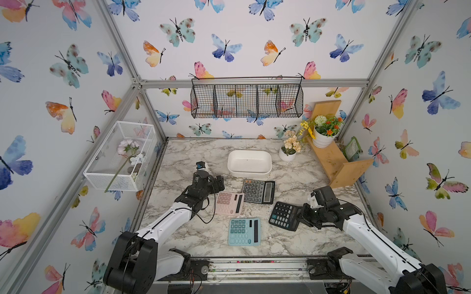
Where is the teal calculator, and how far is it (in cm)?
(242, 231), 83.4 cm
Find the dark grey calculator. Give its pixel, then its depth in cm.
(261, 191), 96.3 cm
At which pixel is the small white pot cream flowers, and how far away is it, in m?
(290, 147), 0.978 m
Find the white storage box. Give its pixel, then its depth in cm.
(242, 164), 108.8 cm
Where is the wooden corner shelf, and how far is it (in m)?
(341, 172), 0.864 m
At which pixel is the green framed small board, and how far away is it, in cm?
(352, 149), 113.3 cm
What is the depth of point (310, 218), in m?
0.722
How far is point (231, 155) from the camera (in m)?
1.073
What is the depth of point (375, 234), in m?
0.498
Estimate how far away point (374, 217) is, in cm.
94.5
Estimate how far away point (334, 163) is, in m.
1.009
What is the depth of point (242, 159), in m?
1.121
